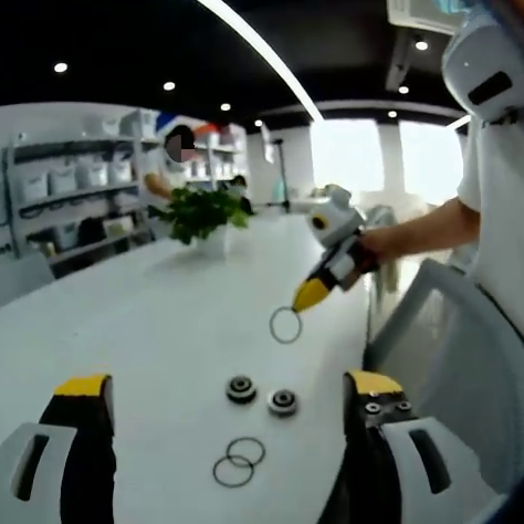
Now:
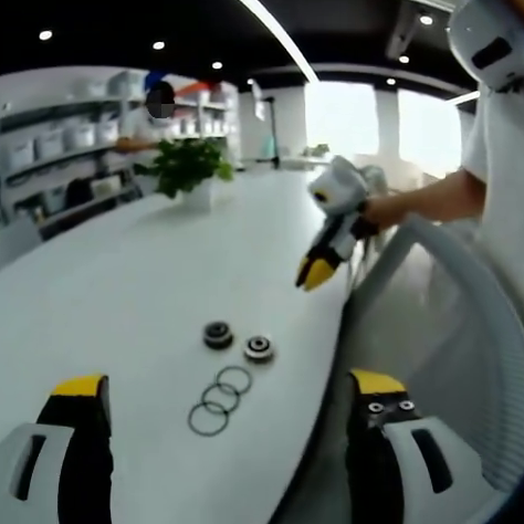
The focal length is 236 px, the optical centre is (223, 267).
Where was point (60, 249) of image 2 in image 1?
[72, 289]
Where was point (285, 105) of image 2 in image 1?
[293, 146]
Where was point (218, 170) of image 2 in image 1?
[232, 218]
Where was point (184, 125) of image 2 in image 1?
[194, 168]
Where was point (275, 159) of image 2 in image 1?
[286, 203]
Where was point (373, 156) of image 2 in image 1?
[379, 192]
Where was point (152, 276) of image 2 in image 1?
[169, 327]
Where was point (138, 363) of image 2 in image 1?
[159, 416]
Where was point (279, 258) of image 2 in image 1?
hidden
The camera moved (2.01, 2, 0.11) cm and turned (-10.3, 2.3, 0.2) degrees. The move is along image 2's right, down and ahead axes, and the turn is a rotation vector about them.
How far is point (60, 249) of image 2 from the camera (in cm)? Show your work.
In image 1: (72, 289)
Lens distortion: too large to triangulate
Depth ≈ 76.0 cm
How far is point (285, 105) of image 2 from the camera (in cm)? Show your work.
In image 1: (293, 146)
Lens distortion: too large to triangulate
Depth ≈ 438.3 cm
